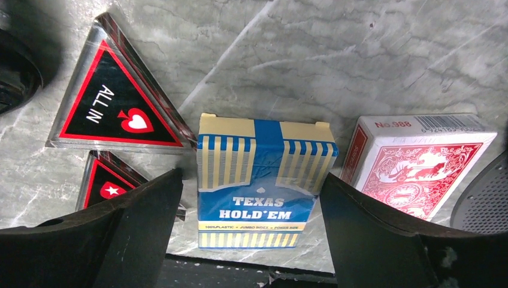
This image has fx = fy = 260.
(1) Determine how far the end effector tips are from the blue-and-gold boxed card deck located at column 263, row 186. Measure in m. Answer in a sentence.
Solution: The blue-and-gold boxed card deck located at column 263, row 186 sits 0.021 metres from the gripper's fingertips.
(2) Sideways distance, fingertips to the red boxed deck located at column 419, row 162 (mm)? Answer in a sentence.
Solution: Centering the tool tip on the red boxed deck located at column 419, row 162 calls for a sideways translation of 90 millimetres right.
